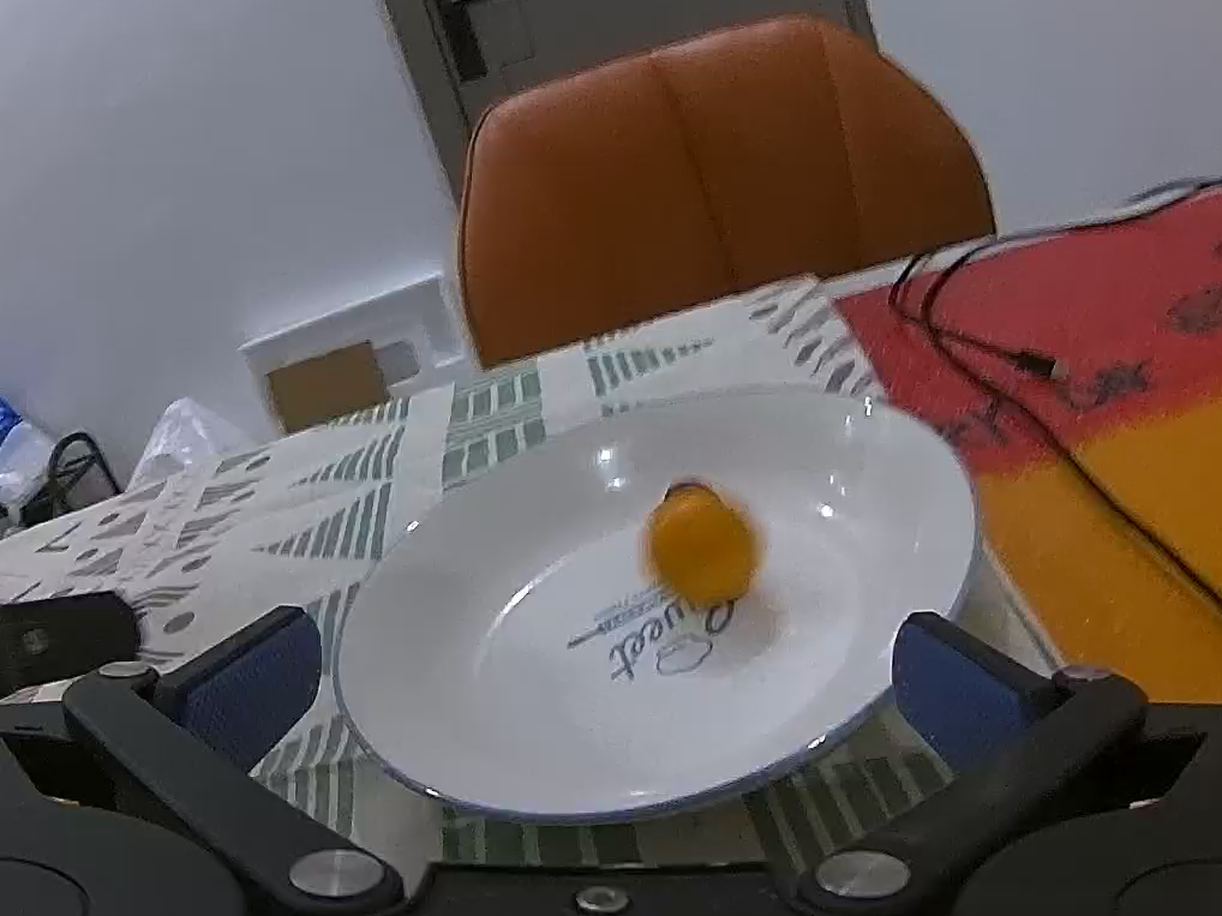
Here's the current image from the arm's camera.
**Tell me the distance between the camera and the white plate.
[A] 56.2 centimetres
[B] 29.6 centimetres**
B

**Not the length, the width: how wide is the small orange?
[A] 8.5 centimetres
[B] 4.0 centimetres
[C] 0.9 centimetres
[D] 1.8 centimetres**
B

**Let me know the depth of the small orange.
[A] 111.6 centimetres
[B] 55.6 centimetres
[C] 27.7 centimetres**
C

